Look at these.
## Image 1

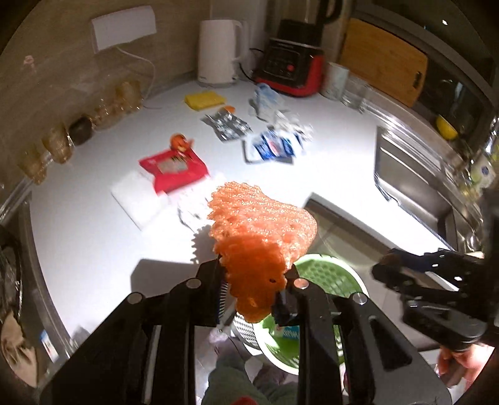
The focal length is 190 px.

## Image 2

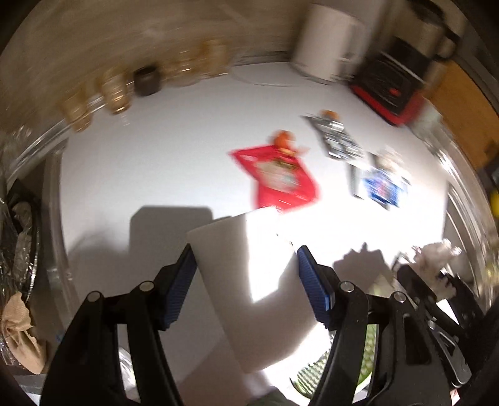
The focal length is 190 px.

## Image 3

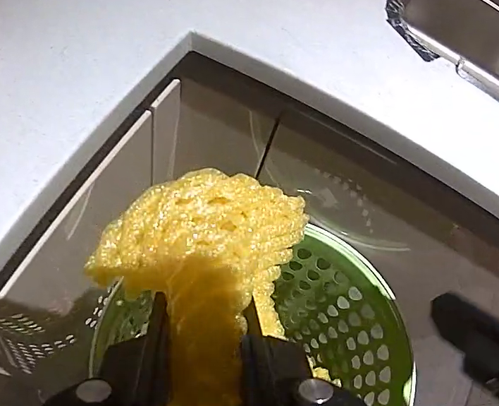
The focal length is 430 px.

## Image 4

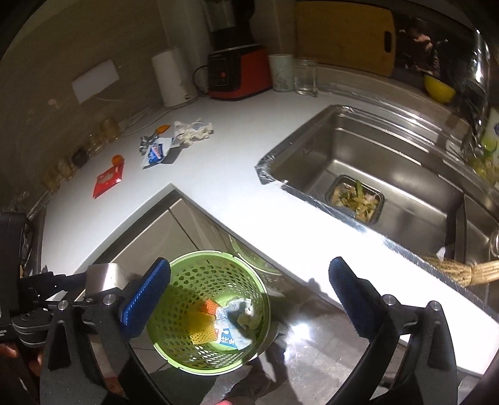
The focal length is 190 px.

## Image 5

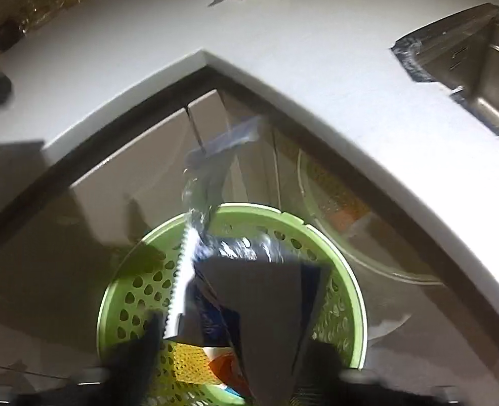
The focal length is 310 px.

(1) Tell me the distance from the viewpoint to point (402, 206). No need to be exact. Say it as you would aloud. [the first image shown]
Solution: thirty centimetres
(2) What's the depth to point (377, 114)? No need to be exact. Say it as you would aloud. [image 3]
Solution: twenty-five centimetres
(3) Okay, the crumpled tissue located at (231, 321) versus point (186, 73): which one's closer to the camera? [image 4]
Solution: the crumpled tissue located at (231, 321)
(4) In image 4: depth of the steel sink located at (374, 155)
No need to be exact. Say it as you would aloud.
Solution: forty-seven centimetres
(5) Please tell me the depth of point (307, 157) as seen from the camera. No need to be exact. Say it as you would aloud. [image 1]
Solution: thirty-five centimetres
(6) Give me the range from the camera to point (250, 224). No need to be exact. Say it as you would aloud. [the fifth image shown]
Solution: thirty-five centimetres
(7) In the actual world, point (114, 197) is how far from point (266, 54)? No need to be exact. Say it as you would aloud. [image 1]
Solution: sixty-one centimetres
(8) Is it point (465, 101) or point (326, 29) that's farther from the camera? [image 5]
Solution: point (326, 29)
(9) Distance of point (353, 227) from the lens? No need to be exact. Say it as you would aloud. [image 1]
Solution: twenty-nine centimetres
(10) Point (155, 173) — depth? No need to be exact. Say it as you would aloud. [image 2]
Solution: twenty-four centimetres
